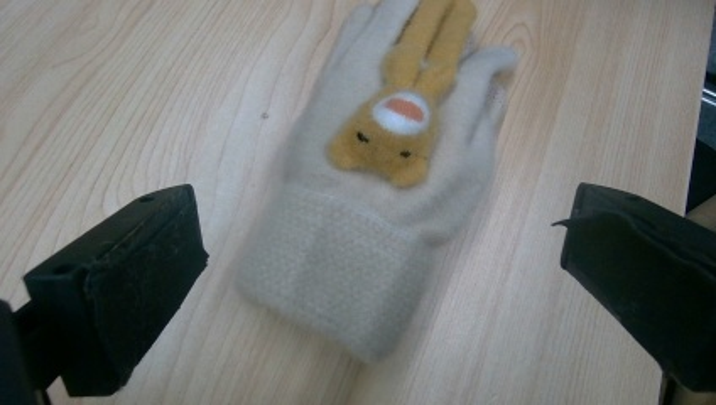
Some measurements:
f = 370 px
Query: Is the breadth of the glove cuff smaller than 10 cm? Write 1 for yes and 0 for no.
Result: 1
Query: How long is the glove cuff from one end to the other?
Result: 7.1 cm
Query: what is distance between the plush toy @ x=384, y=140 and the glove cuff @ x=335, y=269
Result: 5.2 cm
